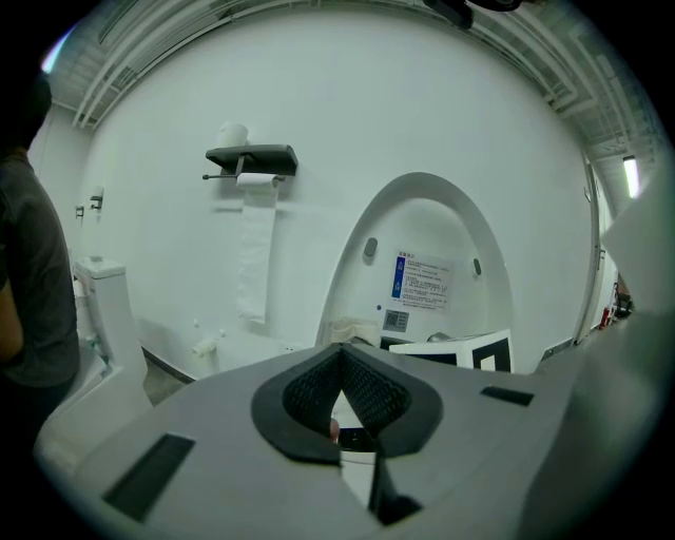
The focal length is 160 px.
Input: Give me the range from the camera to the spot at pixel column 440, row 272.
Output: 30.0 cm
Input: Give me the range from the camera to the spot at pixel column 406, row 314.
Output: 28.8 cm
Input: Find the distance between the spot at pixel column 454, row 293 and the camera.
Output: 29.7 cm
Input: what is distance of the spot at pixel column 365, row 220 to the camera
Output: 27.2 cm
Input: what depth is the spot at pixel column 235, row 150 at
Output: 33.4 cm
